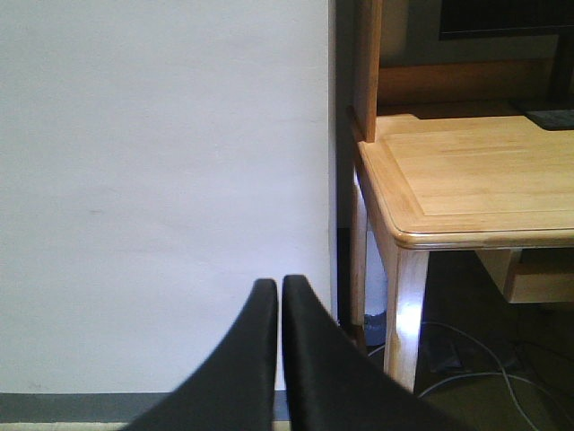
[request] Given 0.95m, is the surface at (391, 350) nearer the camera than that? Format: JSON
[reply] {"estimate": true}
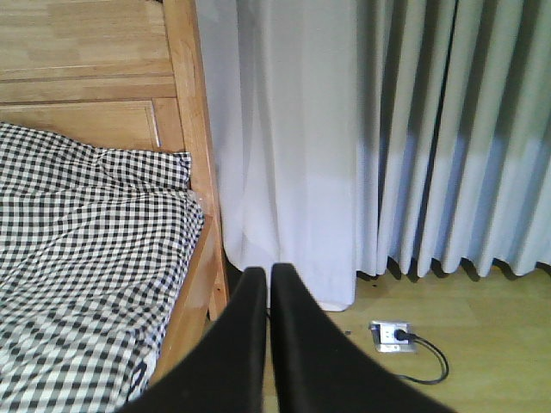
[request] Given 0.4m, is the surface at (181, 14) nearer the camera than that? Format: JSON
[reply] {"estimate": false}
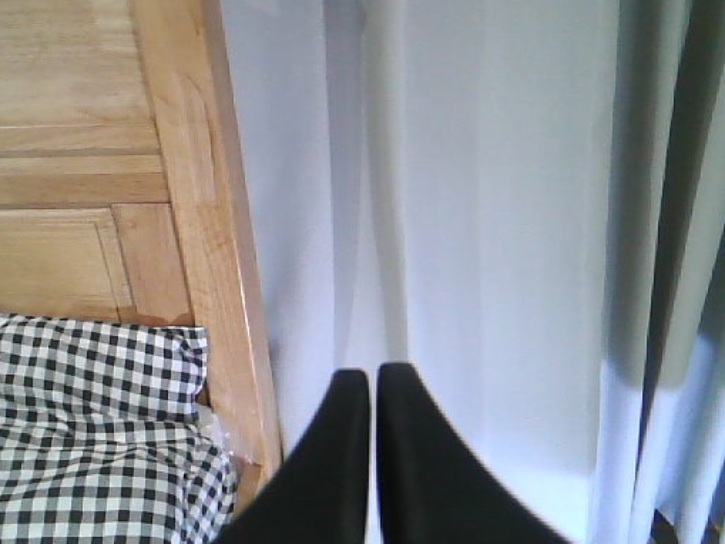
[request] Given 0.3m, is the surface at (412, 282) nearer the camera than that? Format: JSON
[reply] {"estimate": false}
